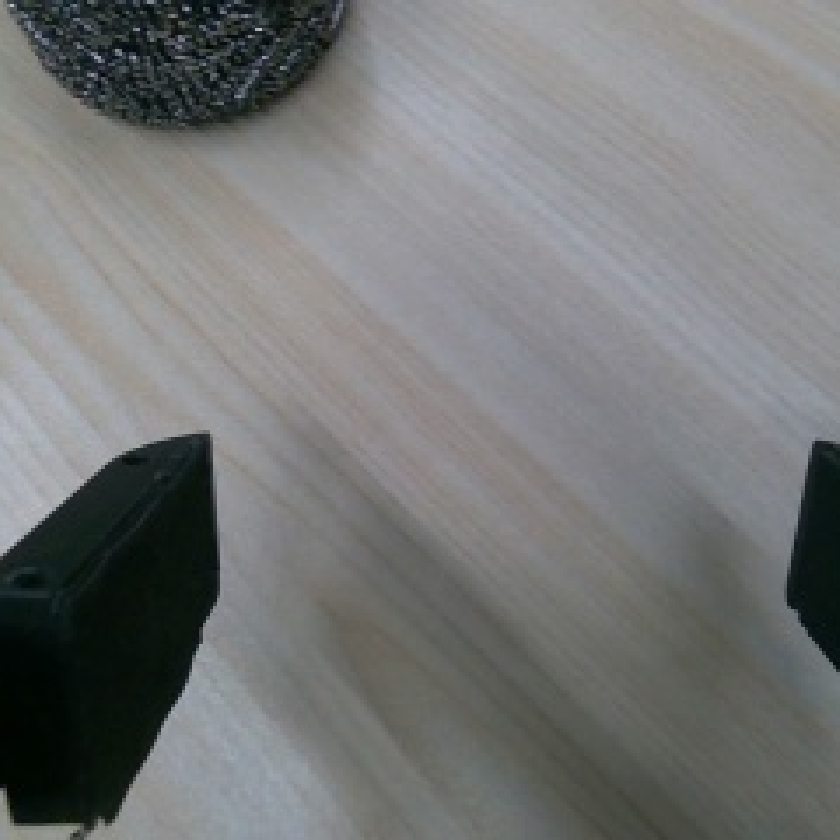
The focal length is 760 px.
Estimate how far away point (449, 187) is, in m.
0.132
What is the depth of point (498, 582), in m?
0.118
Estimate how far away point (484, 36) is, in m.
0.138
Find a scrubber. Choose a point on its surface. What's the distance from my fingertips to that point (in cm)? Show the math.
Where the fingertips would meet: pixel (489, 463), depth ≈ 11.2 cm
Scrubber: pixel (176, 54), depth ≈ 11.9 cm
Forward = object depth − fingertip depth = 11.9 − 11.2 = 0.7 cm
Right of the fingertips ≈ -4.9 cm
Down from the fingertips ≈ -6.4 cm
Total distance = √(forward² + right² + down²) = √(0.7² + (-4.9)² + (-6.4)²) = 8.1 cm
